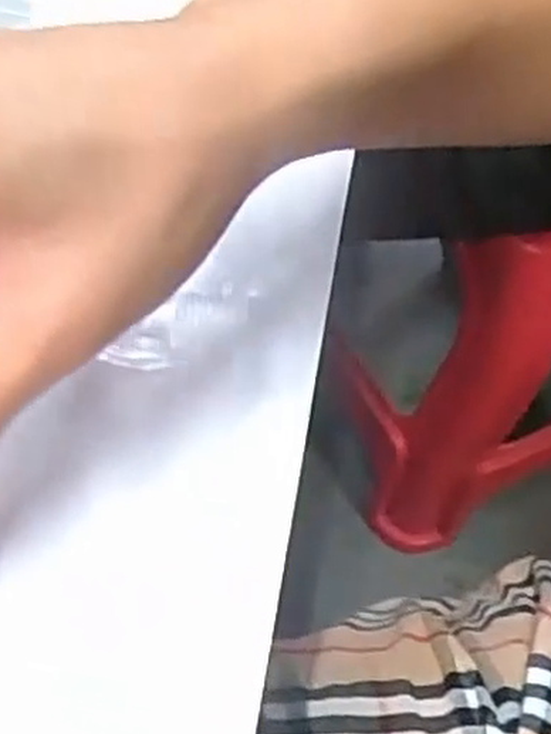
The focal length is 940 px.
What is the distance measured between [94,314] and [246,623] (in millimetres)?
131

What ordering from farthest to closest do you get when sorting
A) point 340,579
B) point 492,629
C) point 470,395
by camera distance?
point 340,579, point 470,395, point 492,629

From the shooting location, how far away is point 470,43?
8.90 inches

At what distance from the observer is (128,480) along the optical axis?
0.823 ft

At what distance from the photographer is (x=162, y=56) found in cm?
18.6

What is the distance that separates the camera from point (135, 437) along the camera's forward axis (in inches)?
10.03

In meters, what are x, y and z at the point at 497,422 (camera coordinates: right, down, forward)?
(0.210, 0.054, 0.932)

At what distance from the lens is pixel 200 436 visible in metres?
0.264

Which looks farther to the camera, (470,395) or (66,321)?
(470,395)

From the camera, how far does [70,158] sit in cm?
16.6

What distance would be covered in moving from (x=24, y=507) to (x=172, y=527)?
47 mm

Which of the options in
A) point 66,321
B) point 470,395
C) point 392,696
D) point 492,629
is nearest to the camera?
point 66,321

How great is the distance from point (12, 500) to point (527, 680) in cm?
22.9

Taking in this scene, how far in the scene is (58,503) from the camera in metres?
0.236

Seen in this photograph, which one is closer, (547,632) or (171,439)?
(171,439)

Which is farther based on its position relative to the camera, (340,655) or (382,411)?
(382,411)

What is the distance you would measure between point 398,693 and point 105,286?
0.249 metres

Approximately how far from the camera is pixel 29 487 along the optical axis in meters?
0.230

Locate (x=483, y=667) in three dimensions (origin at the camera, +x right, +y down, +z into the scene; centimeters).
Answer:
(8.1, 11.8, 37.6)

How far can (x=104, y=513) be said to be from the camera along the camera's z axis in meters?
0.245

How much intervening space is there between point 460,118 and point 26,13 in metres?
0.177

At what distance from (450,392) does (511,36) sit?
2.227 feet

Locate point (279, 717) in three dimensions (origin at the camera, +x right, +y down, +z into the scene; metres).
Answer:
(0.001, 0.132, 0.351)
